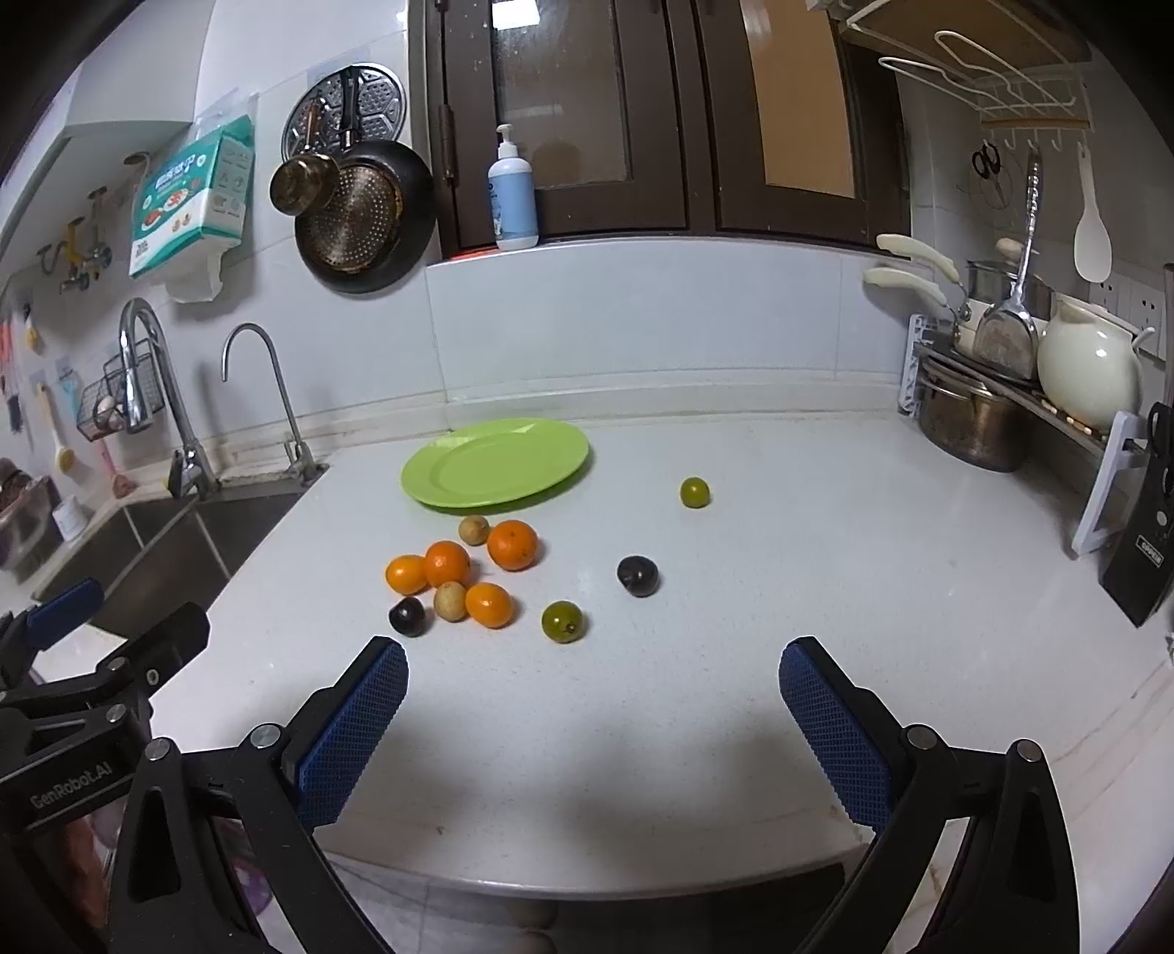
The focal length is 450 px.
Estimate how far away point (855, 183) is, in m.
0.493
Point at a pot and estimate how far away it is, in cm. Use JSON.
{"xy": [969, 426], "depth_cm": 43.4}
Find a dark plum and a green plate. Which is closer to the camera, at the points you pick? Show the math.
Dark plum: at (406, 615), depth: about 29.6 cm
Green plate: at (496, 463), depth: about 52.3 cm
Comparison: 29.6 < 52.3
Closer to the camera: dark plum
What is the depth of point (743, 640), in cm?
28.1
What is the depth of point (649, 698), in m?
0.250
